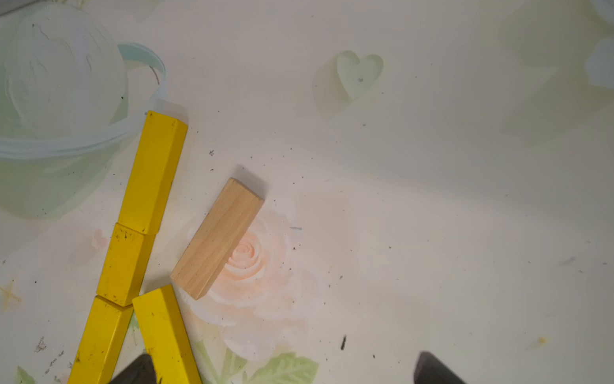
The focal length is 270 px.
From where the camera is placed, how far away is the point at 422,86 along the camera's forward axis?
0.208 meters

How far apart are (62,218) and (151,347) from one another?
0.482 feet

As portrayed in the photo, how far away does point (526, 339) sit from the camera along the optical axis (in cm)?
18.5

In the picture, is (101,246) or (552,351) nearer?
(552,351)

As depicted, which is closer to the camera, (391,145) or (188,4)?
(391,145)

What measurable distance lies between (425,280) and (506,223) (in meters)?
0.065

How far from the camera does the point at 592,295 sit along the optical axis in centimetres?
18.4

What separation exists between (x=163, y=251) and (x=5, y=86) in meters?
0.239

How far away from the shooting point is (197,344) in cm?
20.8

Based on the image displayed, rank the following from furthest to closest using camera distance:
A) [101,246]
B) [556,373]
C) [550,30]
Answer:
[101,246] → [550,30] → [556,373]

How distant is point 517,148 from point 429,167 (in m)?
0.056

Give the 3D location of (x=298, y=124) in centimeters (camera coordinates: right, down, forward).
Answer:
(-0.8, -4.9, 21.6)

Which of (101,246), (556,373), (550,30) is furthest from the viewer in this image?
(101,246)

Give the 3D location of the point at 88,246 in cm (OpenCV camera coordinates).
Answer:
(-20.4, 4.7, 22.7)

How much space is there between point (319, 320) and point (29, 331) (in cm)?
28.0

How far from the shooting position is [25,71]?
9.88 inches

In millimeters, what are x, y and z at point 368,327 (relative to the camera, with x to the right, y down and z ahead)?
(45, 94, 195)

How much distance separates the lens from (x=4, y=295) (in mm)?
230

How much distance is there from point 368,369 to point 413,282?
6.9 centimetres

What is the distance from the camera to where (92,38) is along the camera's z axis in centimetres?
24.4

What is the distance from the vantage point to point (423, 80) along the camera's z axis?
0.208 metres

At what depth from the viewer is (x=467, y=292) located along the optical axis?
191mm
